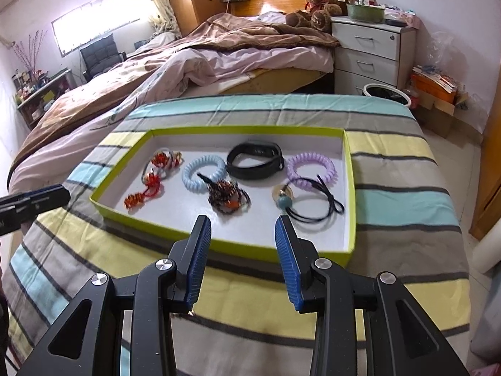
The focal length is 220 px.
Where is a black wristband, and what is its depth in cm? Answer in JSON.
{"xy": [256, 156], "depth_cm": 27.0}
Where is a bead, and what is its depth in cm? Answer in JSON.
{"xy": [311, 204], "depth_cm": 20.2}
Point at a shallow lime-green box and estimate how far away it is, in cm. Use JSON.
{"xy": [351, 177], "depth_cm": 17.9}
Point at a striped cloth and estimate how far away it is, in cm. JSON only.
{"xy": [404, 185], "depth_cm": 19.0}
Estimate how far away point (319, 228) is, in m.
0.181
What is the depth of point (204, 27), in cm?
185.7
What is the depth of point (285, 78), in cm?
97.5
